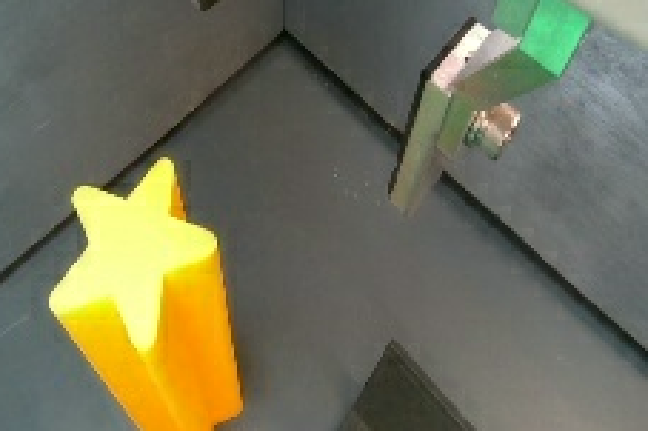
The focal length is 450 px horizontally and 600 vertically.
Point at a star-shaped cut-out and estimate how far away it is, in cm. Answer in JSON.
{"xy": [144, 303], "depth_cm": 13.8}
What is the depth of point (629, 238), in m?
0.262
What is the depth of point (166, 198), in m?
0.156
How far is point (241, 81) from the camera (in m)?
0.392
